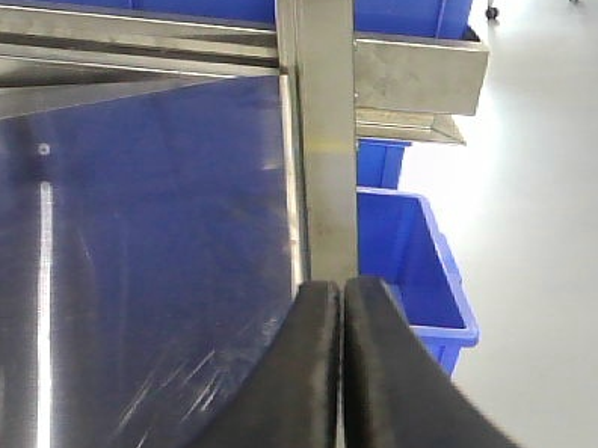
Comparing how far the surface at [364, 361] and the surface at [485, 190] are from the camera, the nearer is the surface at [364, 361].
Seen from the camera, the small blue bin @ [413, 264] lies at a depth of 1.21 metres.
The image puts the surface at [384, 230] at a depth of 1.24 metres.
